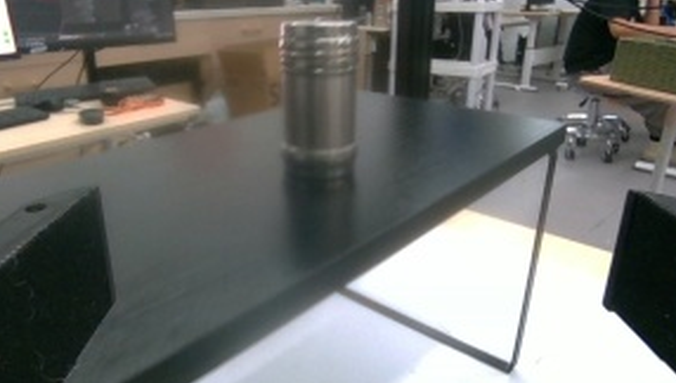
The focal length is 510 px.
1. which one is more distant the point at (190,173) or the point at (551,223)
the point at (551,223)
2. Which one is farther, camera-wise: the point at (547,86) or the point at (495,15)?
the point at (547,86)
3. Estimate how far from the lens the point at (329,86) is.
0.25 m
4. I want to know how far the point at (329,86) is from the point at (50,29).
1.58 m
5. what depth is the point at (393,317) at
0.52 m
